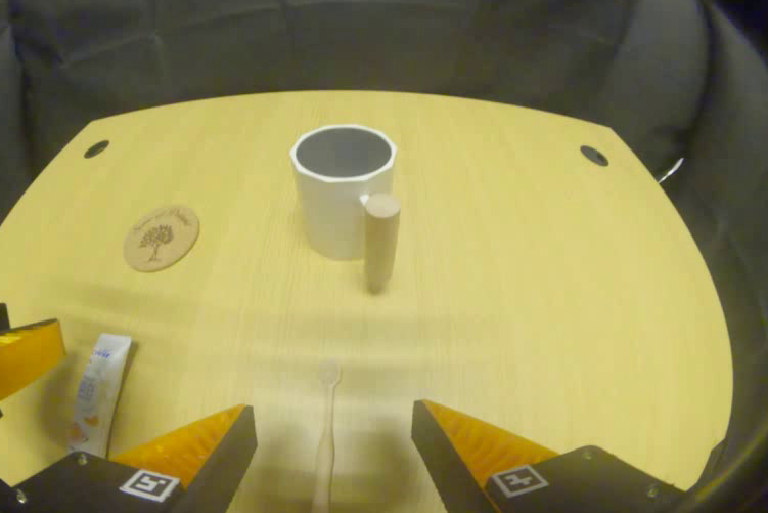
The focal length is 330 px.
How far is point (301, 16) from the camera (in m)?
0.414
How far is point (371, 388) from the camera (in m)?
0.220
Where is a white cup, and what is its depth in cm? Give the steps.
Location: (344, 190)
Edges: (299, 193), (390, 193)
Apparent size = 390 - 299 = 91 px
Physical size ≈ 6.7 cm
Depth = focal length * physical size / apparent size = 330 * 6.7 / 91 = 24.3 cm
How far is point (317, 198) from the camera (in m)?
0.237
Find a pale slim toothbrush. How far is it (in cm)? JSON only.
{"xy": [324, 459], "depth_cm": 18.7}
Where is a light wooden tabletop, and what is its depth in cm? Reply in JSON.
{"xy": [550, 311], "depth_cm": 24.8}
